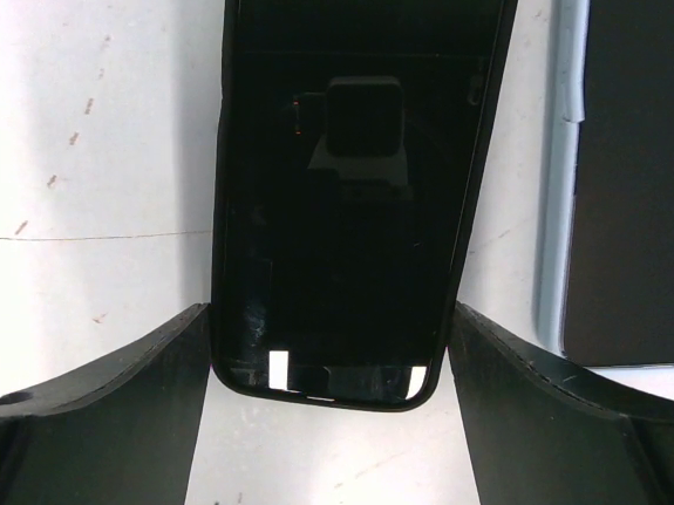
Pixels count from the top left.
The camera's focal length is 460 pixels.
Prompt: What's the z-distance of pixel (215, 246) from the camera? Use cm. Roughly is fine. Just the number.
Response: 14

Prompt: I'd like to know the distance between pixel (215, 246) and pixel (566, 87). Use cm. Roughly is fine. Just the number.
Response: 11

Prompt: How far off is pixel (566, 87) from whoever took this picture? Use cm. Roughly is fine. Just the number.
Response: 13

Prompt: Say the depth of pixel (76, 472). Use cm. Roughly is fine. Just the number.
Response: 7

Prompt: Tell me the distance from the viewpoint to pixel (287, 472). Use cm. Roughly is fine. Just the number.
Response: 17

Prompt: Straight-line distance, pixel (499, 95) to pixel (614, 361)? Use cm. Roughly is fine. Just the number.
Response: 10

